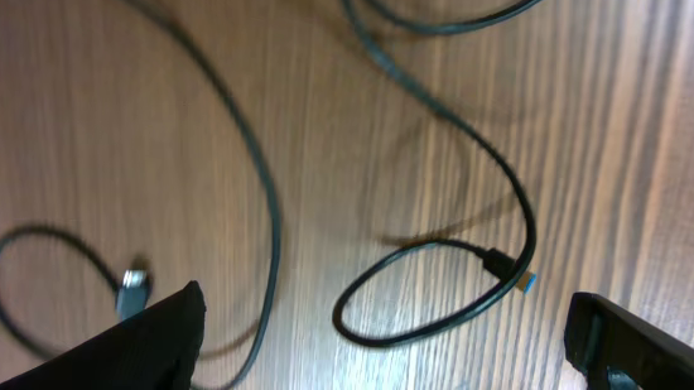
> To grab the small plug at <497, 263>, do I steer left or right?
right
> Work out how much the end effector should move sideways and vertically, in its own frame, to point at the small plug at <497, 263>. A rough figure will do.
0.07m to the right, 0.10m down
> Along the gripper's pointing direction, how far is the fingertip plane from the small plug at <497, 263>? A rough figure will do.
0.15m
